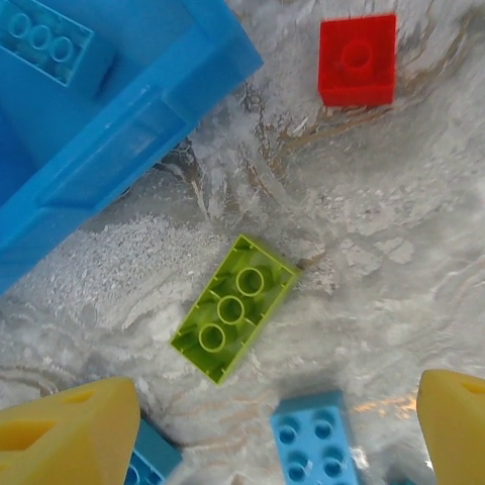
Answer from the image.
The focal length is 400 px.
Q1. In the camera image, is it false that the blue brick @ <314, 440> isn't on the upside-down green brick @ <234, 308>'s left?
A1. no

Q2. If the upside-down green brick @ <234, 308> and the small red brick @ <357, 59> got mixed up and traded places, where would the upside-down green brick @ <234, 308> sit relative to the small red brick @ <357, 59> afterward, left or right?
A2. right

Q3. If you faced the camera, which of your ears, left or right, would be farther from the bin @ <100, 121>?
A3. left

